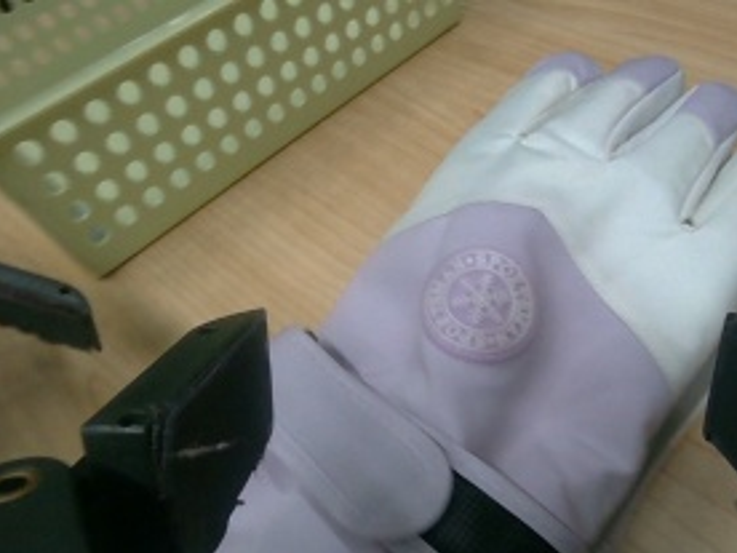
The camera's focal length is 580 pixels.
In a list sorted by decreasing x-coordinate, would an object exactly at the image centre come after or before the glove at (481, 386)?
after

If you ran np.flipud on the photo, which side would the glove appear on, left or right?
right

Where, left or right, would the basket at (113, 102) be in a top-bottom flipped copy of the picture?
left

